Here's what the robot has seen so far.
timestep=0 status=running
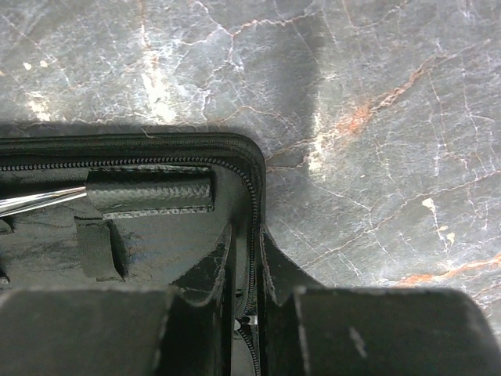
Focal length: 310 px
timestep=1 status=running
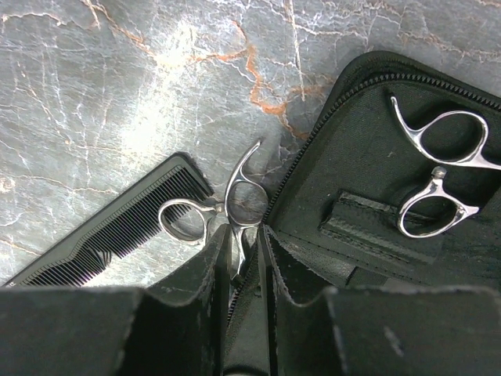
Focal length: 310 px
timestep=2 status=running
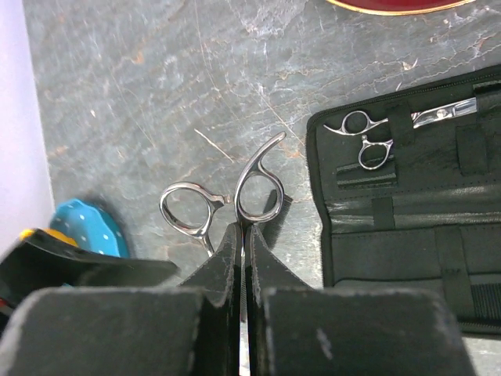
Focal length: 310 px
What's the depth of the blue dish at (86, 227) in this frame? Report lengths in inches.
20.1 inches
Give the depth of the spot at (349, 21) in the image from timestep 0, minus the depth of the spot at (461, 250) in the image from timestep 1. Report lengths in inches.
-1.5 inches
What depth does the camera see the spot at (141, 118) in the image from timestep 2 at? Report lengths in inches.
16.9 inches
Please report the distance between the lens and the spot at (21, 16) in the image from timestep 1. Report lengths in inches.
4.9 inches
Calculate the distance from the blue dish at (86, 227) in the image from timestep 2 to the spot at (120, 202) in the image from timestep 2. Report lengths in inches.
3.5 inches
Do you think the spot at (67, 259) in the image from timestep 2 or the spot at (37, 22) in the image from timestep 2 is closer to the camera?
The spot at (67, 259) in the image from timestep 2
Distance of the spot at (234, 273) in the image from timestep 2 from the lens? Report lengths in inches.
3.5 inches
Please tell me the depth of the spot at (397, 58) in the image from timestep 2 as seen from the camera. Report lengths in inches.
10.7 inches
